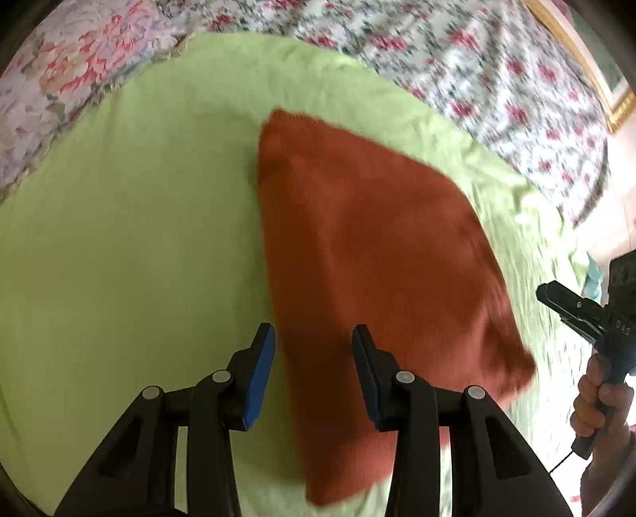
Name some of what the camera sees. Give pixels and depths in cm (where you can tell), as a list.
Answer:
- rust-orange knitted garment [378, 247]: 16.7 cm
- floral bedspread [477, 60]
- light green sheet [139, 239]: 15.0 cm

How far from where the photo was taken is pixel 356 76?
0.917 feet

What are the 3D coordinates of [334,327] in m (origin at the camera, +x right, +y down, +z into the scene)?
(0.011, 0.034, 0.132)

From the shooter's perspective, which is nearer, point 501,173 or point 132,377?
point 132,377

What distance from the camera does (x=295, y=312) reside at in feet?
0.459

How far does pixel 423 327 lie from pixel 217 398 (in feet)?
0.454

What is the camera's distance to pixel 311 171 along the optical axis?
17.1 centimetres

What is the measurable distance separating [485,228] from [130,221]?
1.447 feet

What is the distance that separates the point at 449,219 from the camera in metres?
0.210

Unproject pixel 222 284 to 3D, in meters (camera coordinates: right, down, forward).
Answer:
(-0.063, 0.013, 0.162)

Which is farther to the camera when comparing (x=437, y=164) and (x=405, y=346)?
(x=437, y=164)

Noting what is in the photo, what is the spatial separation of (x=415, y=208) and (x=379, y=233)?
0.057 metres

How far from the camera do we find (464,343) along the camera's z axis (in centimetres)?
16.1

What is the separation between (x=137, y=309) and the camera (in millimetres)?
134

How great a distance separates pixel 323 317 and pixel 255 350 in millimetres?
50

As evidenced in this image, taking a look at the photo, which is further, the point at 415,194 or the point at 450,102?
the point at 450,102

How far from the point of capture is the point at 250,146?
209 millimetres

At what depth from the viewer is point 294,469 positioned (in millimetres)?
127
